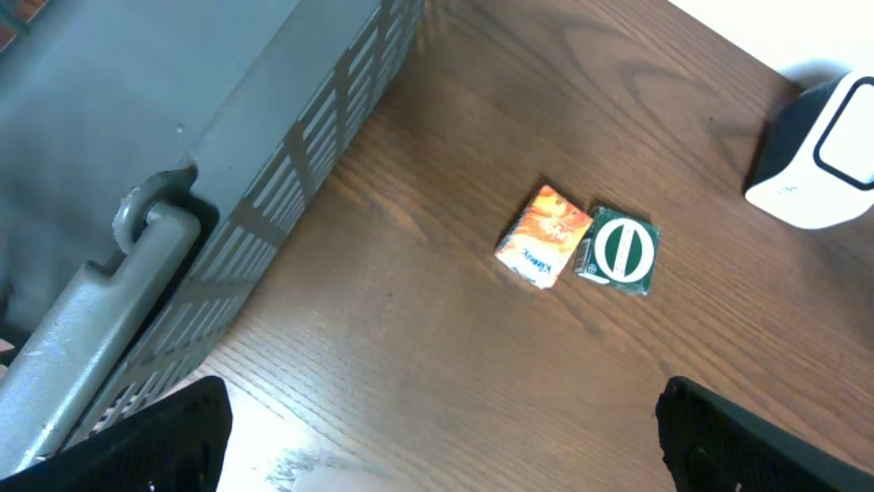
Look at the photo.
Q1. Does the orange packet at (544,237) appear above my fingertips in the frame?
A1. yes

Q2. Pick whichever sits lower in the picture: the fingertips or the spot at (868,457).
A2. the spot at (868,457)

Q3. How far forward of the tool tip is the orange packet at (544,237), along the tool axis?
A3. 26.6 centimeters

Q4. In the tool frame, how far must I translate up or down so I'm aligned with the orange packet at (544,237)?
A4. down 8.3 centimeters

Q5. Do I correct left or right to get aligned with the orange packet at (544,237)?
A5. right

